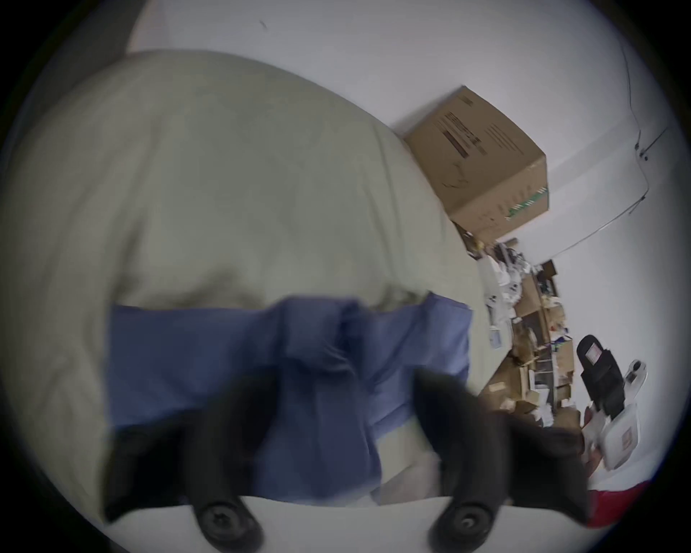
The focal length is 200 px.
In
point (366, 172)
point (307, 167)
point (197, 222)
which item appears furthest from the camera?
point (366, 172)

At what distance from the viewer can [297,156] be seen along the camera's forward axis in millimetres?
290

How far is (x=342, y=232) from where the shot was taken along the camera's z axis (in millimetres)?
279

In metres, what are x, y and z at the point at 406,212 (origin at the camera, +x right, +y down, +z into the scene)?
(0.143, -0.151, 0.452)

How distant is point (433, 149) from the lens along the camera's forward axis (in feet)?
2.646

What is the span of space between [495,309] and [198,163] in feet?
2.958

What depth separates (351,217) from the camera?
0.308 meters

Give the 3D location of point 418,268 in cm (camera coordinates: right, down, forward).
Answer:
(14.0, -1.7, 37.8)

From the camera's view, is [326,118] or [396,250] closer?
[396,250]

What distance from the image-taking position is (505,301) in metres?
0.656

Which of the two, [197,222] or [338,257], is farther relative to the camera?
[338,257]

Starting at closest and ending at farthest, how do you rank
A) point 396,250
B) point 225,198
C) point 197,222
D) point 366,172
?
1. point 197,222
2. point 225,198
3. point 396,250
4. point 366,172

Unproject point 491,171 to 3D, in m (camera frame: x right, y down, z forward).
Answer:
(0.560, -0.405, 0.586)

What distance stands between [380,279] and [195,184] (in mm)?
266

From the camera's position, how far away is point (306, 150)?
314 millimetres

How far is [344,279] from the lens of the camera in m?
0.247

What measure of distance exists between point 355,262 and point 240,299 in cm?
15.4

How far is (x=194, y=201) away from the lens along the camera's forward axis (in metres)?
0.162

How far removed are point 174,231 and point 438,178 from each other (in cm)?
94.1

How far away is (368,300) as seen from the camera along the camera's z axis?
259 millimetres

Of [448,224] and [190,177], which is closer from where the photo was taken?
[190,177]

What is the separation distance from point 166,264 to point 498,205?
39.84 inches

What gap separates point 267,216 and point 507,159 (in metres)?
0.854
